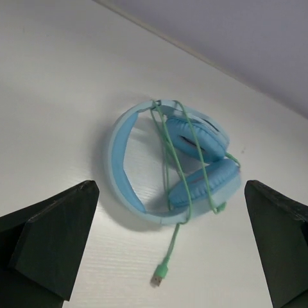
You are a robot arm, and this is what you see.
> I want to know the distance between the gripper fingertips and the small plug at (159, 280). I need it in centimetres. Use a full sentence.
The Euclidean distance from the gripper fingertips to the small plug at (159, 280) is 26.8 cm.
